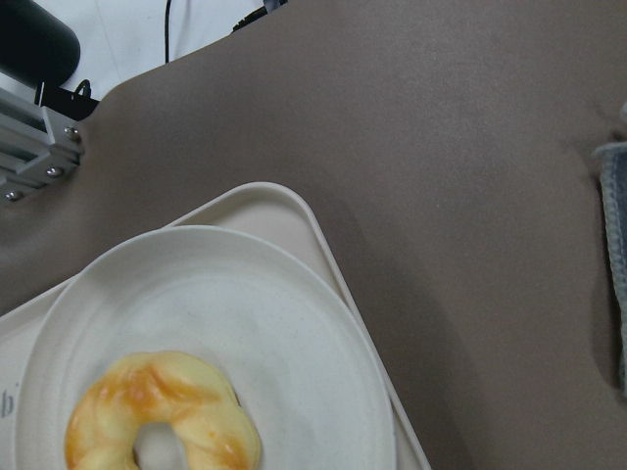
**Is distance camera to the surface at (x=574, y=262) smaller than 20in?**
Yes

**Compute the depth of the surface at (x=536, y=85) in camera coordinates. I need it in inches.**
8.7in

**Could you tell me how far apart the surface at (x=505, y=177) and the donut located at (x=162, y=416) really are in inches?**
7.7in

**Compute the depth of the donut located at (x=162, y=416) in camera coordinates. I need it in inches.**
8.1in

